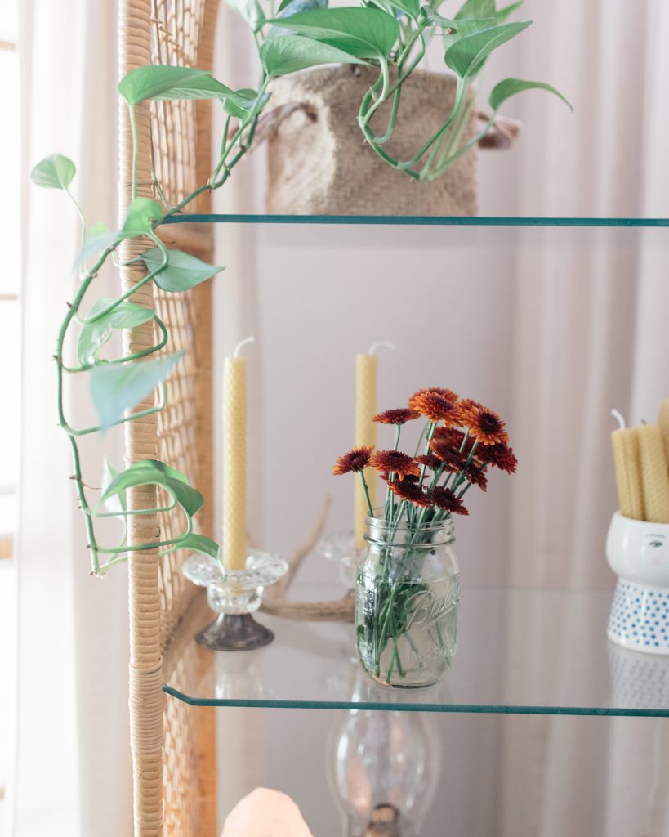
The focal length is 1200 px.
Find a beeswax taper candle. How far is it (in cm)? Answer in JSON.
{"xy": [234, 459], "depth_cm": 97.8}
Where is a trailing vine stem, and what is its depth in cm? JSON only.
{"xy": [104, 312], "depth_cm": 78.6}
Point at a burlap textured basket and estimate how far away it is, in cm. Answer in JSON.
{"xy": [344, 154], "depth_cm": 91.9}
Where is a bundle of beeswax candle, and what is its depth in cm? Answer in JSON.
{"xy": [628, 472], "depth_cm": 96.6}
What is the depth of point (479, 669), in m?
0.934
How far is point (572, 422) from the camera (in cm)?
118.7
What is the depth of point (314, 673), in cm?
93.8
